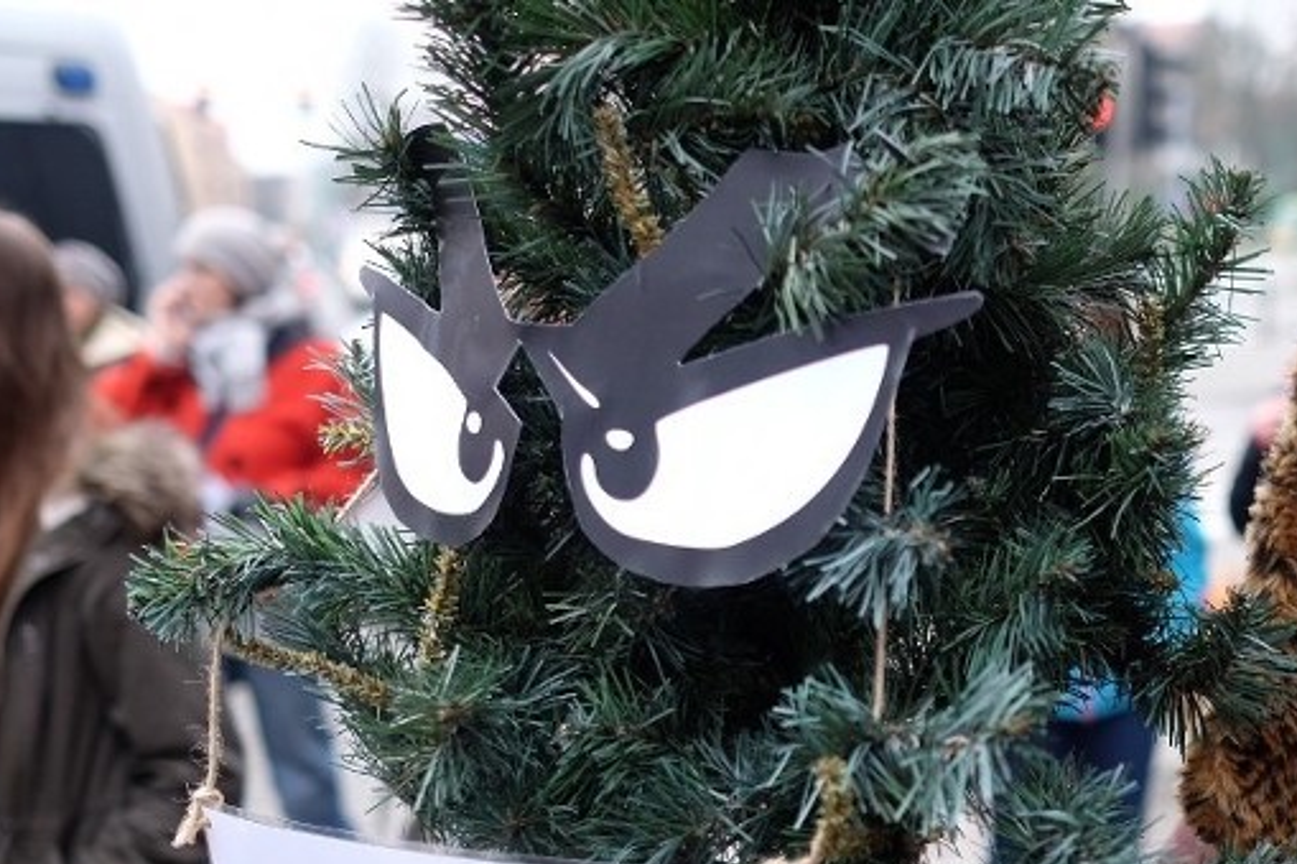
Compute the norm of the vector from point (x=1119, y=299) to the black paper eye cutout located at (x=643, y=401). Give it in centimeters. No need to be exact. 24 cm.
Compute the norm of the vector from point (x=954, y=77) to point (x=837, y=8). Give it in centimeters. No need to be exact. 7 cm.
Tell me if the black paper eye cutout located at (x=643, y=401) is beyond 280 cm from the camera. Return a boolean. False
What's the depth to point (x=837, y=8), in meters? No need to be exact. 1.30 m.
